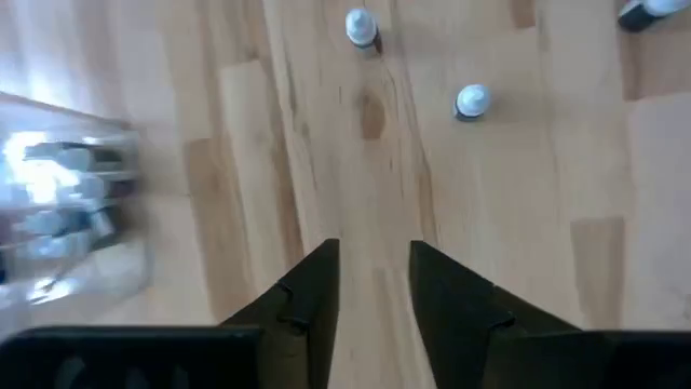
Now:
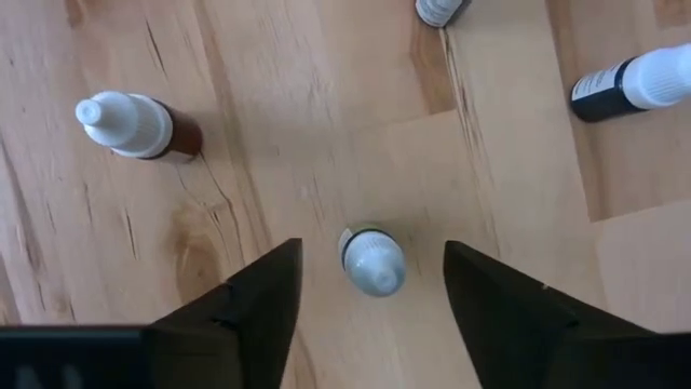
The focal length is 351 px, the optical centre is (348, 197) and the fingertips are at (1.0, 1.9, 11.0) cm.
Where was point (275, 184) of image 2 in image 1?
[419, 70]
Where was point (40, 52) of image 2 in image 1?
out of view
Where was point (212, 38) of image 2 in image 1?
out of view
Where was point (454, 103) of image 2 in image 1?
[533, 21]
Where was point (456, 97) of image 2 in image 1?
[535, 17]
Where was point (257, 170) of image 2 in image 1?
[410, 62]
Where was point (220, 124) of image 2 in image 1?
[391, 36]
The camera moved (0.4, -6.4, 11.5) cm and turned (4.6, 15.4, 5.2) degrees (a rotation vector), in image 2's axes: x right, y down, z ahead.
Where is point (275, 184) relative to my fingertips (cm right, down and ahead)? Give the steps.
In image 1: (419, 70)
Lens distortion: small
Without the rotation = (419, 70) rotated by (-4.6, -15.4, -5.2) degrees = (313, 101)
Disparity in y = 101 − 184 = -83 px
Pixels from centre = 101 − 197 = -96 px
Depth = (focal length × move down − pixels from centre × move ahead) / disparity = (351 × (-6.4) − (-96) × 11.5) / (-83) = (-2246.4 − (-1104)) / (-83) = -1142.4 / (-83) = 13.8 cm
Right of the camera = (x − centre x) × depth / focal length = (275 − 348) × 13.8 / 351 = -2.9 cm
Down from the camera = (y − centre y) × depth / focal length = (184 − 197) × 13.8 / 351 = -0.5 cm
From the fingertips = (right, down, depth) − fingertips = (-2.9, -0.5, 13.8) − (1.0, 1.9, 11.0) = (-3.9, -2.4, 2.8) cm
Between the fingers? no
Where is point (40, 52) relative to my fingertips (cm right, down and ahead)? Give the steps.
In image 1: out of view, so can't triangulate
Depth ≈ 12.7 cm
Right of the camera ≈ -11.3 cm
Down from the camera ≈ -5.3 cm
From the fingertips = (right, down, depth) − fingertips = (-11.3, -5.3, 12.7) − (1.0, 1.9, 11.0) = (-12.3, -7.2, 1.7) cm
Between the fingers? no
